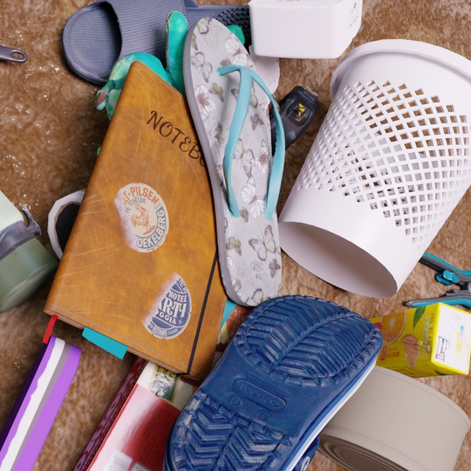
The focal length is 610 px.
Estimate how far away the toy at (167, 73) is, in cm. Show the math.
Edge pixels: (97, 109), (241, 27)
True size ≈ 16.2 cm
Size in the image = √((241 - 97)² + (109 - 27)²) = 166 px
Depth = focal length × true size / size in the image = 610 × 16.2 / 166 = 59.5 cm
